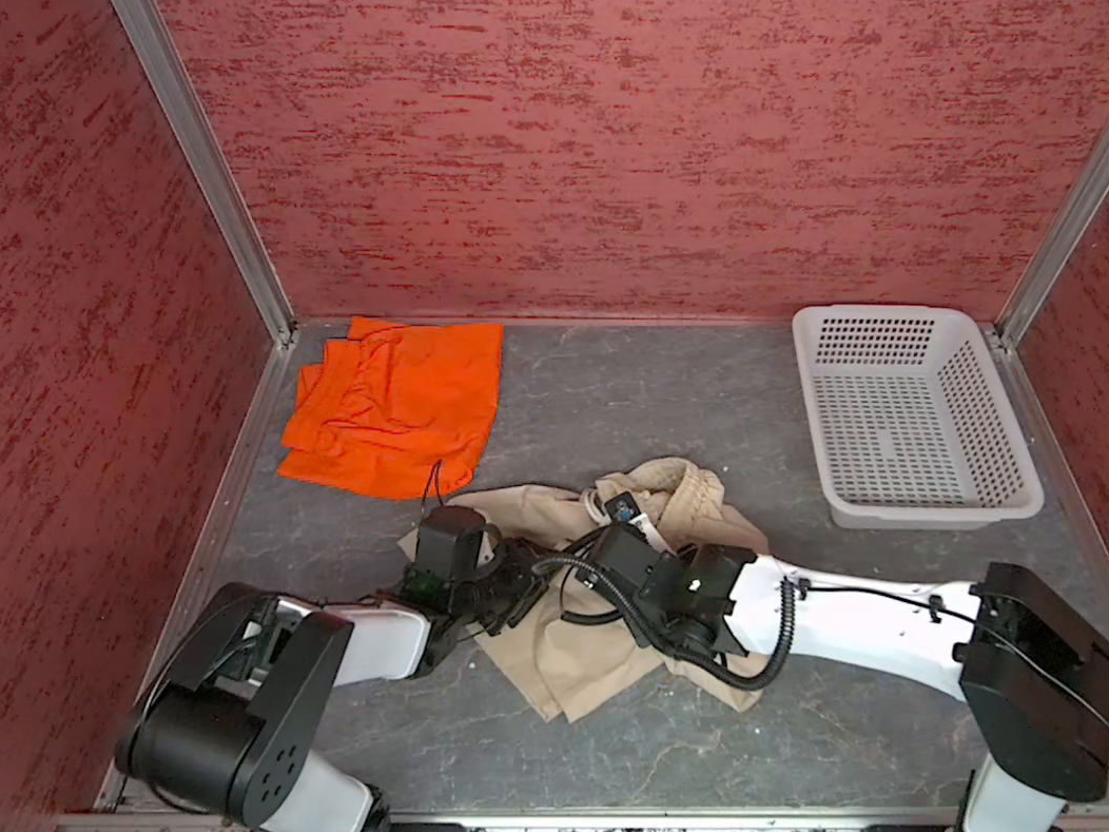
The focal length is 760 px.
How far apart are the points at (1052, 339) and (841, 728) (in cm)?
70.8
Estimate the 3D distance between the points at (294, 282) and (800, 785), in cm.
100.5
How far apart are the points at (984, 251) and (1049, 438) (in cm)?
30.3
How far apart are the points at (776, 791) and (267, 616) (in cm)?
56.2
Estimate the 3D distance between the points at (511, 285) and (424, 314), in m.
0.167
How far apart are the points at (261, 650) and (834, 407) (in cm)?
84.5
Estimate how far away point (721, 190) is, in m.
1.071
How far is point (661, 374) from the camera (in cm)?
117.6
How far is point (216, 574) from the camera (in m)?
0.985
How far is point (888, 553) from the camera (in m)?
0.990
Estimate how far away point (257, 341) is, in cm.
122.5
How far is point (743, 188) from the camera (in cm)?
107.1
